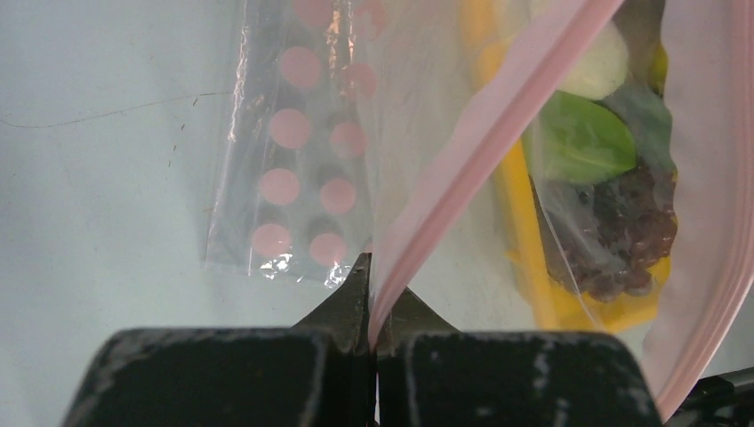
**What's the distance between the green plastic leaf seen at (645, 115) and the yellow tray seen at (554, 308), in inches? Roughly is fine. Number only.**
6

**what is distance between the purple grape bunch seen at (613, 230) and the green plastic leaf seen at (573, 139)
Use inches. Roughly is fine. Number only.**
3

